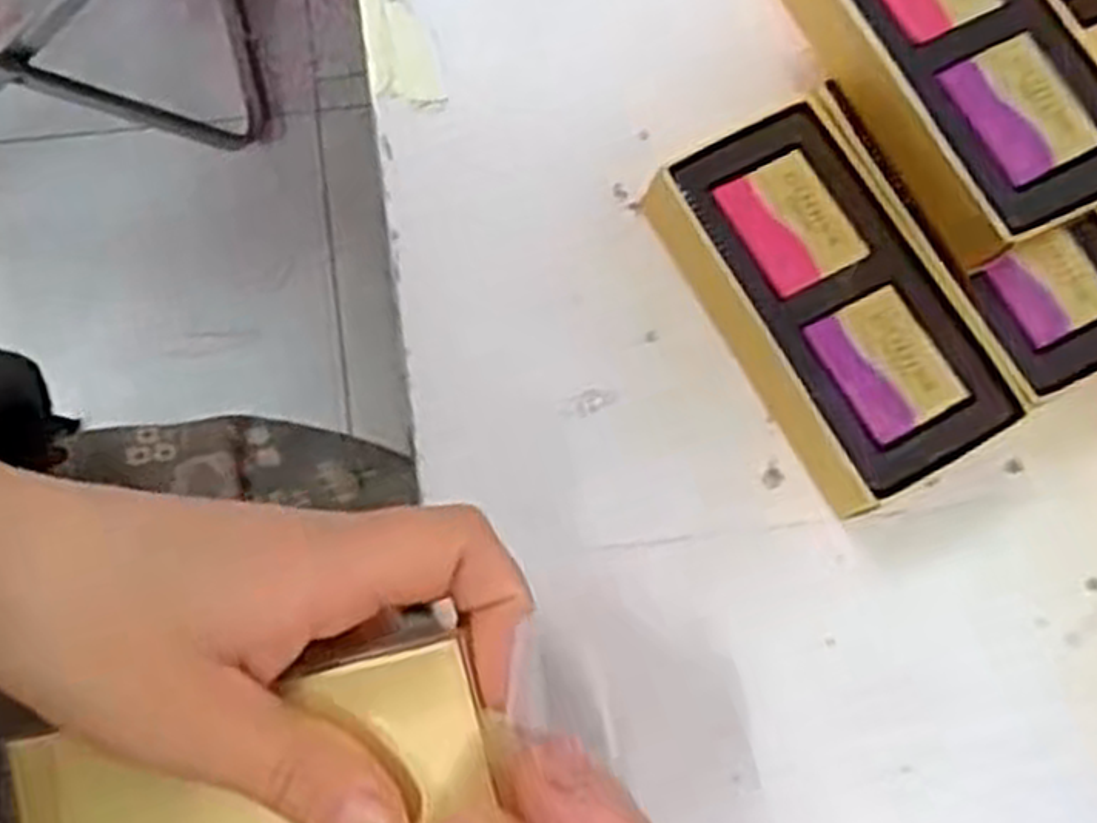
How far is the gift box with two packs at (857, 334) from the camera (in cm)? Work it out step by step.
Opposite edges: (723, 137), (936, 474)
Real size ≈ 12.0 cm
Size in the image = √((936 − 723)² + (474 − 137)²) = 399 px
Focal length ≈ 1160 px
Depth = focal length × real size / size in the image = 1160 × 12.0 / 399 = 34.9 cm
